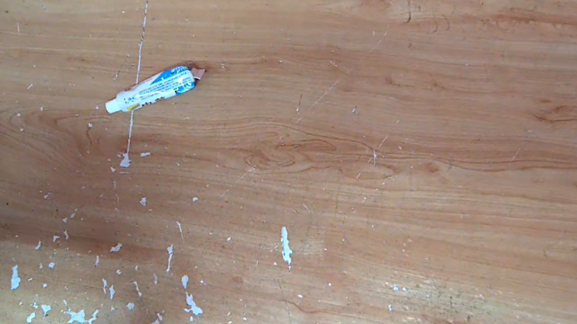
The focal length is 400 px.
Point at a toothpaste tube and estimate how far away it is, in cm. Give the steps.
Location: (168, 84)
Edges: (105, 104), (204, 71)
Apparent size = √((204 - 105)² + (104 - 71)²) = 104 px
Physical size ≈ 10.0 cm
Depth = focal length × physical size / apparent size = 400 × 10.0 / 104 = 38.5 cm
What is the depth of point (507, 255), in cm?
30.0
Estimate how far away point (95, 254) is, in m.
0.36
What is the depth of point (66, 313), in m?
0.35
